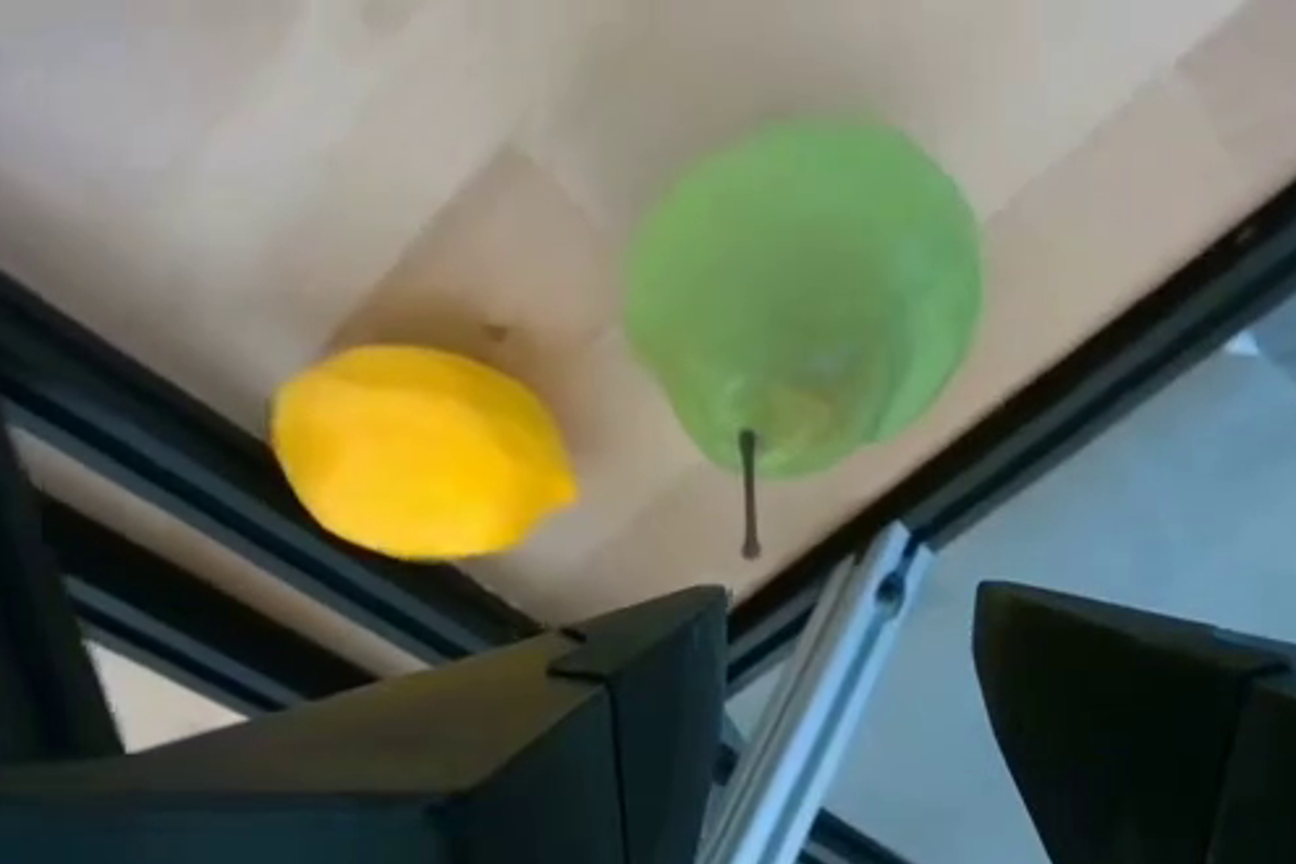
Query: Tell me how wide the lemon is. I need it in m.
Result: 0.064
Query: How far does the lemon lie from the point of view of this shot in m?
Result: 0.187
